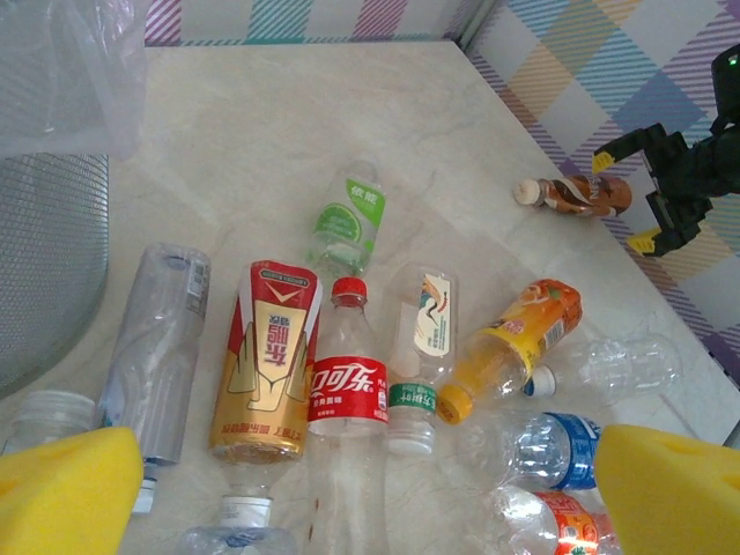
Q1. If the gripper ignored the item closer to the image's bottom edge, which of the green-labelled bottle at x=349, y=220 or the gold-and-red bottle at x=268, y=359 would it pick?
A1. the green-labelled bottle

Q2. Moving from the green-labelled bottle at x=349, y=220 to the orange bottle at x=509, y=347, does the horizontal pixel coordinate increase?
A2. yes

